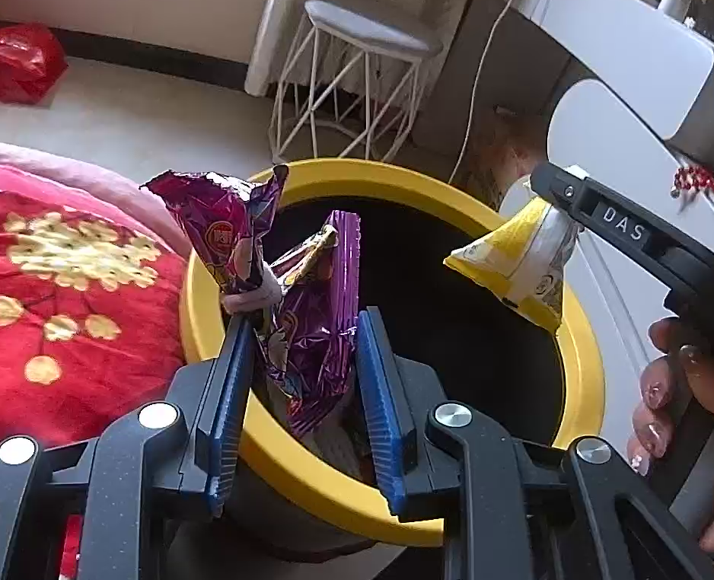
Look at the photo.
dist the yellow-rimmed bin at (588, 358) to the purple wrapper at (291, 297):
248mm.
the purple wrapper at (291, 297) distance to camera:
124mm.
the yellow-rimmed bin at (588, 358) z-depth:
292mm.
